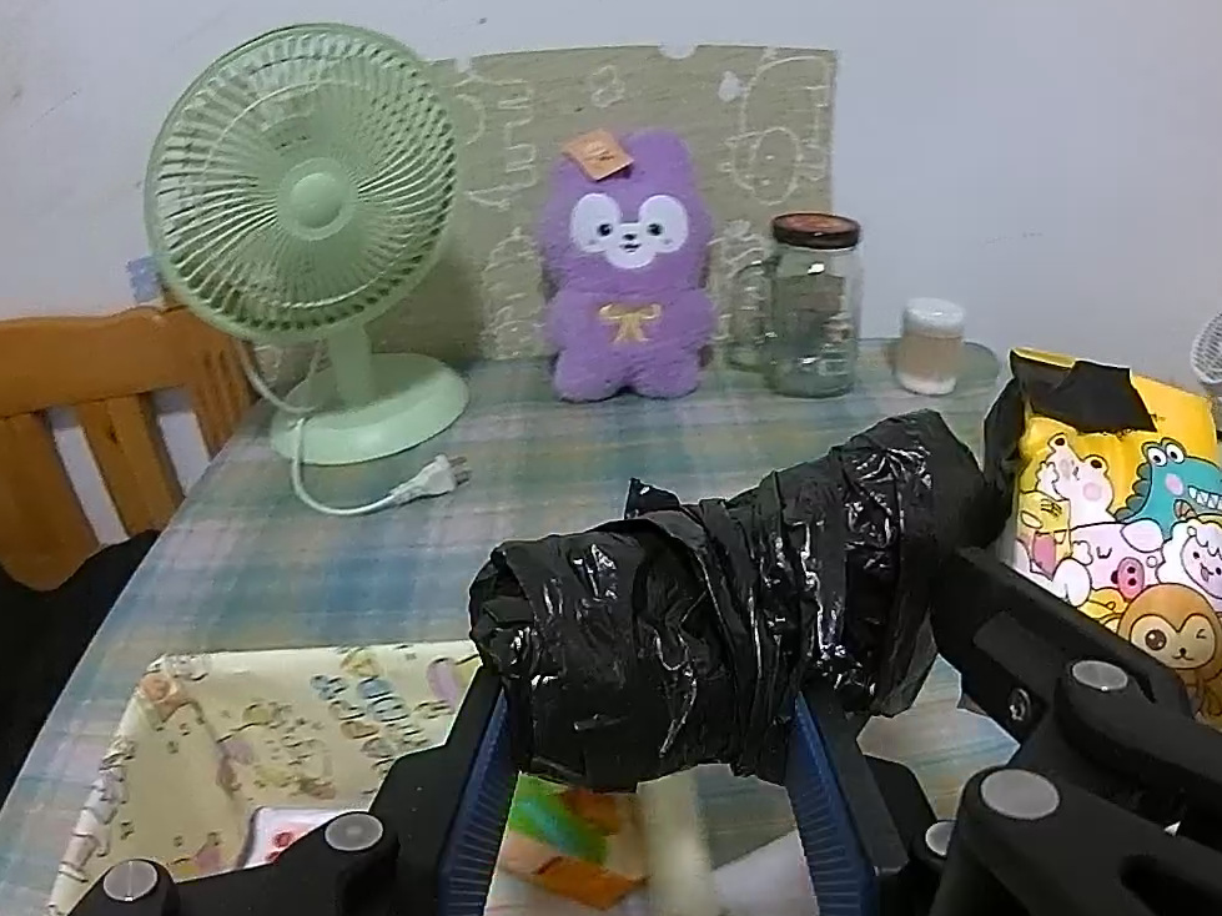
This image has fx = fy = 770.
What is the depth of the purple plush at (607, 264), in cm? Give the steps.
Actual size: about 12.7 cm
Edges: (547, 268), (704, 260)
Size in the image = sqrt((704 - 547)^2 + (268 - 260)^2) = 157 px
Distance = focal length * actual size / size in the image = 770 * 12.7 / 157 = 62.3 cm
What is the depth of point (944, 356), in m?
0.605
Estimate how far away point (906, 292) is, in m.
0.701
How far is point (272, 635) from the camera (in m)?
0.398
